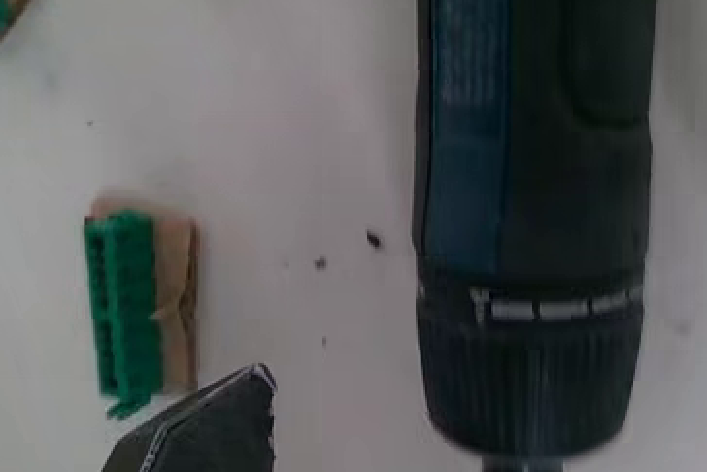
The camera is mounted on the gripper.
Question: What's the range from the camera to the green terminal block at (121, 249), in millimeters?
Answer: The green terminal block at (121, 249) sits about 187 mm away.

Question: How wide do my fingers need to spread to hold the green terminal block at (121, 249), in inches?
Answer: Somewhere near 0.6 in.

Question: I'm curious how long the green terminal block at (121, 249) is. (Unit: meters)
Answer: 0.051 m or so.

